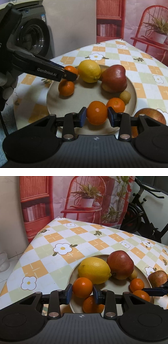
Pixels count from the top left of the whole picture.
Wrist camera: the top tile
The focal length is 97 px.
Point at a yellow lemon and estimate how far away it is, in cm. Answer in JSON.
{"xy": [89, 71], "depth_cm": 20.9}
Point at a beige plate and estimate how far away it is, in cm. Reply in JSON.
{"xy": [84, 98], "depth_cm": 21.1}
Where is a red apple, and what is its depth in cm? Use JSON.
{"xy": [114, 80], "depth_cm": 18.5}
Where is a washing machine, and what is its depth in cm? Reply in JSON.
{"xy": [32, 35], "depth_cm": 77.3}
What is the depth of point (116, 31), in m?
0.64
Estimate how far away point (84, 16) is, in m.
0.82
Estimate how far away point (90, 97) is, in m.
0.21
